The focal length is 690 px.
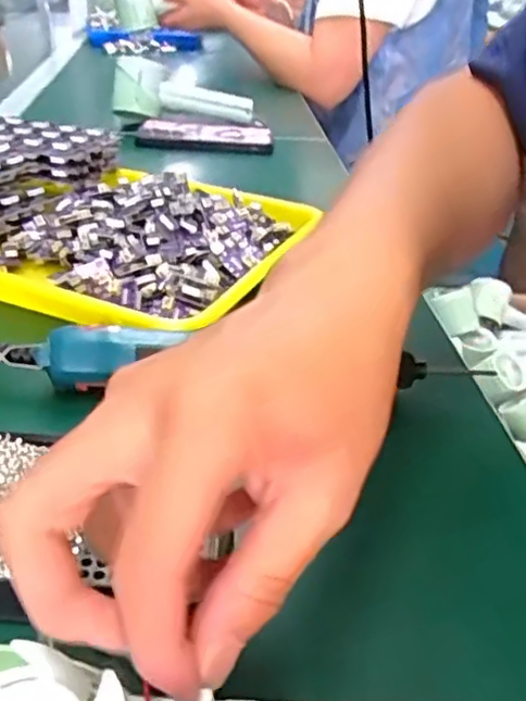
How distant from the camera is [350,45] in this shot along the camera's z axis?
44.31 inches

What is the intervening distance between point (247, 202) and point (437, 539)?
13.83 inches

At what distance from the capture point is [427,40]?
1169mm

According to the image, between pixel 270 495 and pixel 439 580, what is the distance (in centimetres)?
14.1

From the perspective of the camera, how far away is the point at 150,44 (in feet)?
4.733

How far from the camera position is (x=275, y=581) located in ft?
0.613

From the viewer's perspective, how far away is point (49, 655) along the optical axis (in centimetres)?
18.0

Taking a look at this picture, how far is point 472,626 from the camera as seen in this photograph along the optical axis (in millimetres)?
286

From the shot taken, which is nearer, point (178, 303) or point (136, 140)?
point (178, 303)

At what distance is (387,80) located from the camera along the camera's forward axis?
119.3 cm

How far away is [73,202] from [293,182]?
16.17 inches

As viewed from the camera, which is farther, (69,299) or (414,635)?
(69,299)

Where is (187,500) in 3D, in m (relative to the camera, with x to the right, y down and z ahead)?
(-0.019, 0.038, 0.170)

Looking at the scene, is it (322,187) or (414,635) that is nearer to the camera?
(414,635)

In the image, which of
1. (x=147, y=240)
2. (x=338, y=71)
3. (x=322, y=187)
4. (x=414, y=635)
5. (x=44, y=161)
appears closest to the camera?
(x=414, y=635)

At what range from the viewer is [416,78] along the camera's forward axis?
1196mm

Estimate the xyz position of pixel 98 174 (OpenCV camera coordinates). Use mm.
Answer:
(-143, -148, 616)

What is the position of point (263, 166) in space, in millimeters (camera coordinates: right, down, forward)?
(-2, -224, 907)

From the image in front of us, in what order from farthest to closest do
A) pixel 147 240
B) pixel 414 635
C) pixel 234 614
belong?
pixel 147 240
pixel 414 635
pixel 234 614

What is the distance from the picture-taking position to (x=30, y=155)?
59.8 centimetres

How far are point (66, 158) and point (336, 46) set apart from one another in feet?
2.236

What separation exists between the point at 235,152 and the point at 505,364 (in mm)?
461

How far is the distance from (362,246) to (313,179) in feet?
2.324
